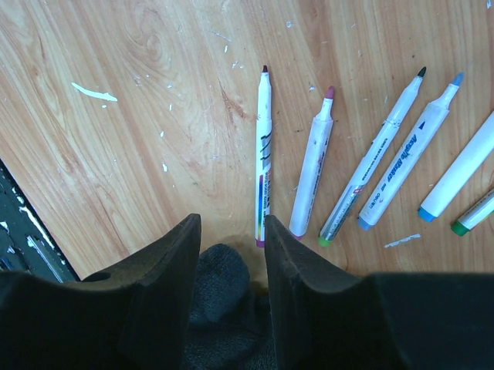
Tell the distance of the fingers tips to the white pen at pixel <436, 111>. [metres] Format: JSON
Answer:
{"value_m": 0.137}
